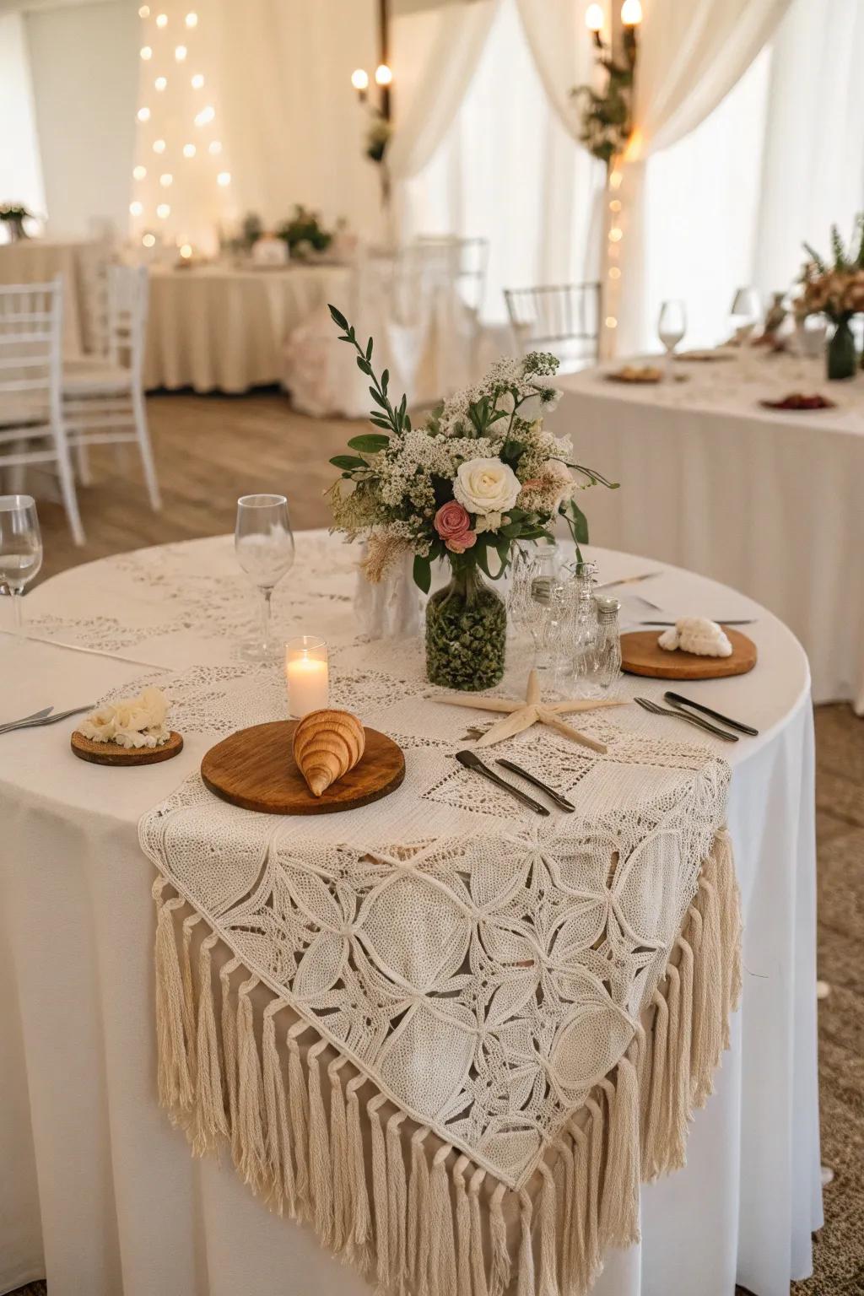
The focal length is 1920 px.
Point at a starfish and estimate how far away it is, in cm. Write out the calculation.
Pixel: (534, 715)
Opposite edges: (435, 699), (624, 704)
Apparent span = sqrt((624 - 435)**2 + (704 - 699)**2) = 189 px
Actual span ~ 22.0 cm
Distance from the camera = focal length * actual span / apparent span = 1920 * 22.0 / 189 = 223.5 cm
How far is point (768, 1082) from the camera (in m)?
2.331
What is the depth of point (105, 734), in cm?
215.8
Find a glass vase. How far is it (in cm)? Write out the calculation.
Pixel: (465, 633)
Opposite edges: (464, 689), (467, 567)
Apparent span = sqrt((467 - 464)**2 + (689 - 567)**2) = 122 px
Actual span ~ 14.9 cm
Distance from the camera = focal length * actual span / apparent span = 1920 * 14.9 / 122 = 234.5 cm
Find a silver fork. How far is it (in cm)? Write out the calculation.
Pixel: (687, 718)
Opposite edges: (634, 699), (737, 739)
Apparent span = sqrt((737 - 634)**2 + (739 - 699)**2) = 110 px
Actual span ~ 13.1 cm
Distance from the camera = focal length * actual span / apparent span = 1920 * 13.1 / 110 = 228.7 cm
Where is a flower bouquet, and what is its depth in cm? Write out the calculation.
Pixel: (459, 500)
Opposite edges: (454, 687), (467, 389)
Apparent span = sqrt((467 - 454)**2 + (687 - 389)**2) = 298 px
Actual span ~ 34.6 cm
Distance from the camera = focal length * actual span / apparent span = 1920 * 34.6 / 298 = 222.9 cm
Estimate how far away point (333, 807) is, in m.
2.032
